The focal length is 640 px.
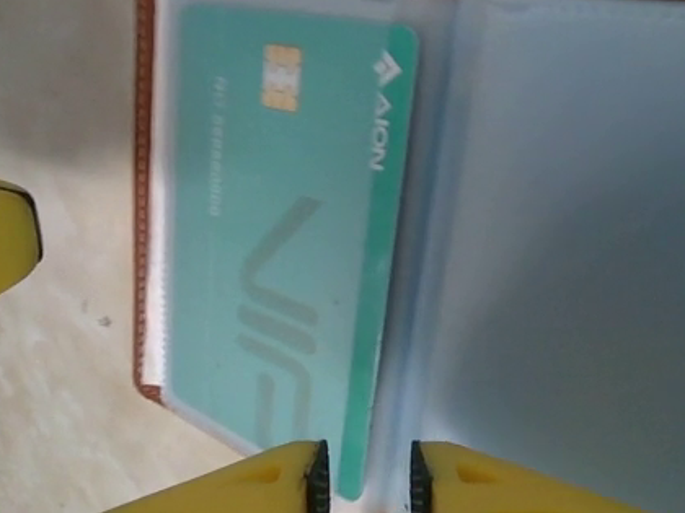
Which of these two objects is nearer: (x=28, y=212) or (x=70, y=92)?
(x=28, y=212)

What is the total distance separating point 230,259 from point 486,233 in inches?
2.19

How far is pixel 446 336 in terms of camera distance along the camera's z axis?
10.3cm

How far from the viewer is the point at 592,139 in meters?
0.083

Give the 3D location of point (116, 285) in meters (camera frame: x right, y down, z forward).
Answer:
(-0.060, 0.008, 0.173)

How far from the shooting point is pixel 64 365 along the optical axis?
19.9cm

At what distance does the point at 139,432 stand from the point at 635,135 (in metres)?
0.153

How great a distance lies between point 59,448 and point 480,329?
0.168 metres

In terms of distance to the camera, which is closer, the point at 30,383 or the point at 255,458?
the point at 255,458

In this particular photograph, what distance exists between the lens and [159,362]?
0.160 metres

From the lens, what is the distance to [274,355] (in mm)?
127

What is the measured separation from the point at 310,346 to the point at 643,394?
0.190ft

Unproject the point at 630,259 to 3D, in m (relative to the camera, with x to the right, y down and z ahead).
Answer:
(0.038, 0.000, 0.083)

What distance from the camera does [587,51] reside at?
0.081m

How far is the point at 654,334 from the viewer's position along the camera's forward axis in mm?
83

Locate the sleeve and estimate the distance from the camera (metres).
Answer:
(628, 256), 0.083 metres

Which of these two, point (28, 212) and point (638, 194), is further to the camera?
point (28, 212)

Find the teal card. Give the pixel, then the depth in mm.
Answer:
(278, 256), 120 mm

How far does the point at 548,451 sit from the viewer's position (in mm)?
96
